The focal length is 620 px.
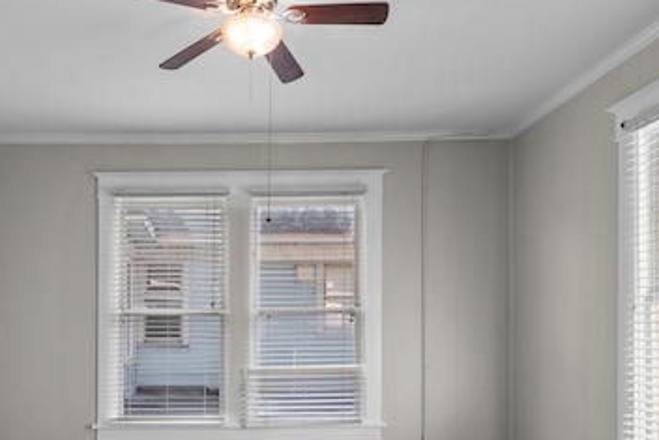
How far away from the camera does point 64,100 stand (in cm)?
366

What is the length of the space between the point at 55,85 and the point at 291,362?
2.44 meters

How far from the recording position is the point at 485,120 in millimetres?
4548

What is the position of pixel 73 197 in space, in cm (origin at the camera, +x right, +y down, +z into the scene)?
(-187, -17, 433)

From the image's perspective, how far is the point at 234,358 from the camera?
14.4ft

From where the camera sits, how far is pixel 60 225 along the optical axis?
14.1ft

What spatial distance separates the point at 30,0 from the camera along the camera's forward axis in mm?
2500

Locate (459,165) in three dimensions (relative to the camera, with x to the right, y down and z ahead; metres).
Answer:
(0.92, -0.38, 4.78)

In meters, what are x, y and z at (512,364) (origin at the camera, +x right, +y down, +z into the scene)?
(1.28, 1.05, 4.62)

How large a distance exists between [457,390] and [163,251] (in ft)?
7.73

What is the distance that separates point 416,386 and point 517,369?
0.70 metres

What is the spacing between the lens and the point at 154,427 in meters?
4.19

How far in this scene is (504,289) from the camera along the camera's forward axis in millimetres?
4712

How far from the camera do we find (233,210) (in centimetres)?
449

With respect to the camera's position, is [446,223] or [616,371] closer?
[616,371]

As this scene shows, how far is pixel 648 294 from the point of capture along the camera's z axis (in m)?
3.21

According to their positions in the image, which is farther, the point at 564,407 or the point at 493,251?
the point at 493,251

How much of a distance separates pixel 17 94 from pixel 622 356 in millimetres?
3626

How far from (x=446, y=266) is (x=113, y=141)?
2608mm

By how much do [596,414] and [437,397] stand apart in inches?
48.8

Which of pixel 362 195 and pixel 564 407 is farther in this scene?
pixel 362 195
